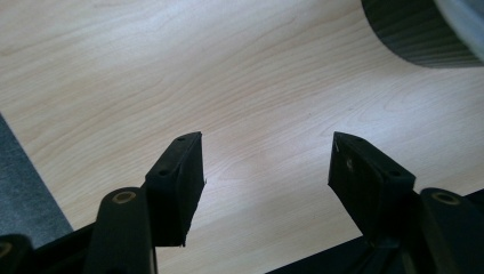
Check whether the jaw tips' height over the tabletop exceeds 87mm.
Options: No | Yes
Yes
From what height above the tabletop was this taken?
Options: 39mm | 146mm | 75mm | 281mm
281mm
